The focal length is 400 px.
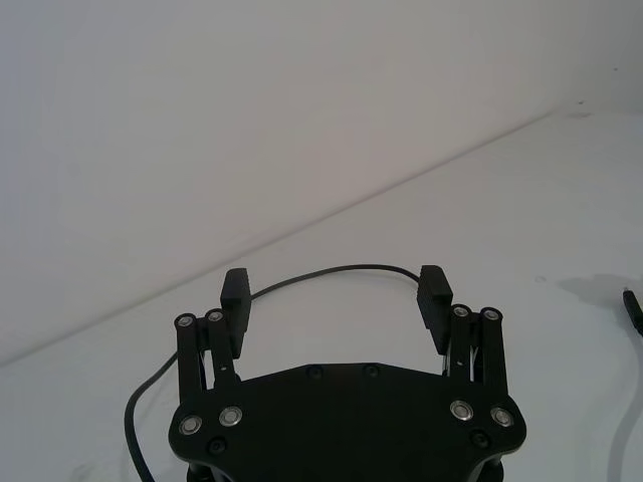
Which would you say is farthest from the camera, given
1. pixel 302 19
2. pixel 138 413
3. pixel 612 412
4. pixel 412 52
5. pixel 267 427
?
pixel 412 52

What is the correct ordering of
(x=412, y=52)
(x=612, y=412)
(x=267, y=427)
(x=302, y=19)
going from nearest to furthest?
(x=267, y=427) → (x=612, y=412) → (x=302, y=19) → (x=412, y=52)

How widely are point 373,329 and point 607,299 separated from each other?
18.9 cm

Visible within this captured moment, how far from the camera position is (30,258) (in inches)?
14.94

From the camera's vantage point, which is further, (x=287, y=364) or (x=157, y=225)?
(x=157, y=225)

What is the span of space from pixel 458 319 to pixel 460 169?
0.480 metres

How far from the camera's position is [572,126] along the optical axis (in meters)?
0.649

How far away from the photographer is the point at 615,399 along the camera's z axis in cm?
24.6

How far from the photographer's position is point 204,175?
1.439 ft

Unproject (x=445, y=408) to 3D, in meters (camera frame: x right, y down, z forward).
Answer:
(0.032, 0.043, 0.101)

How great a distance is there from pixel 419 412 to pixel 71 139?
15.47 inches

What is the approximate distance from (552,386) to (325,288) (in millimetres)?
215

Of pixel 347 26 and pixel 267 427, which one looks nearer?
pixel 267 427

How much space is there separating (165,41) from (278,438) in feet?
1.277

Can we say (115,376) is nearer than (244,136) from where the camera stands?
Yes

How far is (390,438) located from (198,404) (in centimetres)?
5.0

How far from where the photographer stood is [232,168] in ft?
1.481

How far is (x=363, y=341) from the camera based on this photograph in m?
0.332

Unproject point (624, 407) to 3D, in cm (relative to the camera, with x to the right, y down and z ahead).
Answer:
(18.7, 10.2, 24.2)

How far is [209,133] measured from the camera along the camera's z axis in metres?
0.426

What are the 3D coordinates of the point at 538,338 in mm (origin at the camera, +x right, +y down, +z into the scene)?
(164, 72, 295)

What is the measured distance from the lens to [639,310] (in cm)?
29.4

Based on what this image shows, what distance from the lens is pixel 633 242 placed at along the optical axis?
14.37 inches
